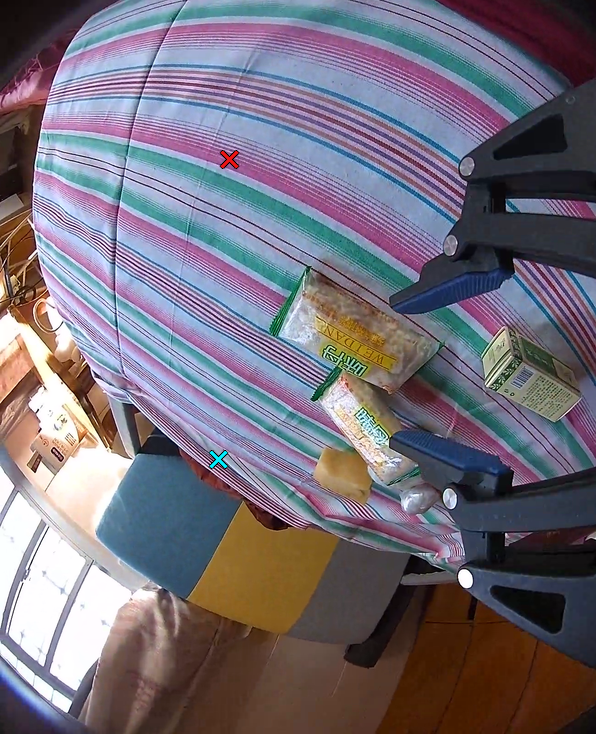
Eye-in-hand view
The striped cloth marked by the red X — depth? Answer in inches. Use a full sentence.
The estimated depth of the striped cloth marked by the red X from the camera is 5.4 inches.

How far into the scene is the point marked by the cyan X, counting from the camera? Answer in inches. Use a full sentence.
The scene depth at the point marked by the cyan X is 17.0 inches.

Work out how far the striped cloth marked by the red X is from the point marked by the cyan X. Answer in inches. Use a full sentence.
Between the striped cloth marked by the red X and the point marked by the cyan X, the distance is 16.7 inches.

